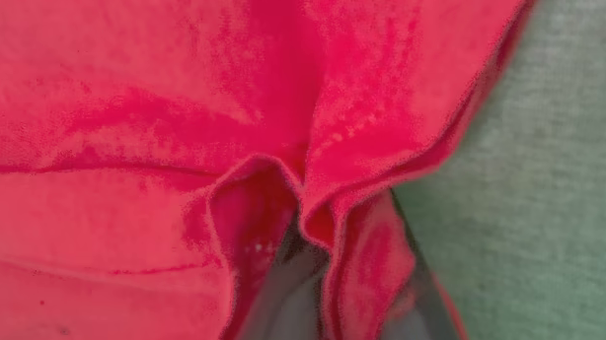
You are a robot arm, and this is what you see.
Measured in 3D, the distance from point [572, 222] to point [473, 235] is 0.7 in.
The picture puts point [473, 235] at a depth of 3.4 in.
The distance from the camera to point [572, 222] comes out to 3.0 in.
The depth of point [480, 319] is 3.5 in.
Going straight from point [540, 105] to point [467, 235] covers 1.0 in.
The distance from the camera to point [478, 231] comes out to 3.3 in.
